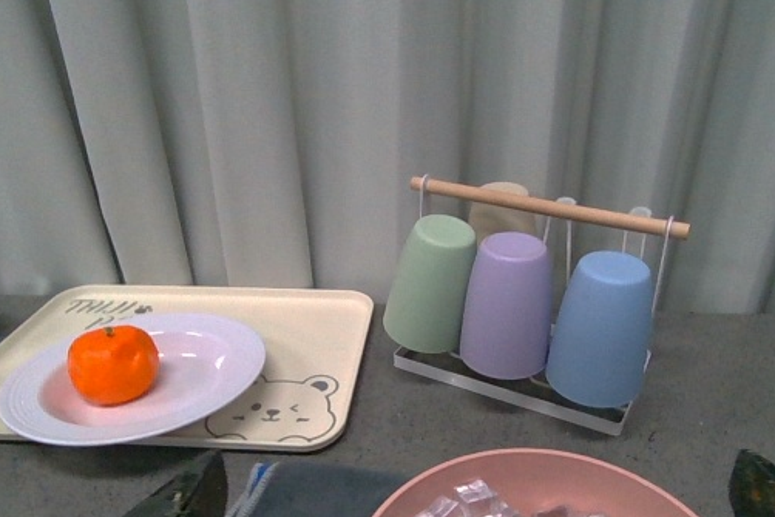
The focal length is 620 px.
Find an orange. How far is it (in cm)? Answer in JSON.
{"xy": [113, 361], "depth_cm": 53.4}
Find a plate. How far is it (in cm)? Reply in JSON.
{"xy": [213, 357], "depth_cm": 62.2}
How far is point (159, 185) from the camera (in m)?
0.68
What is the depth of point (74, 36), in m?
0.57
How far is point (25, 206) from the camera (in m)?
0.70
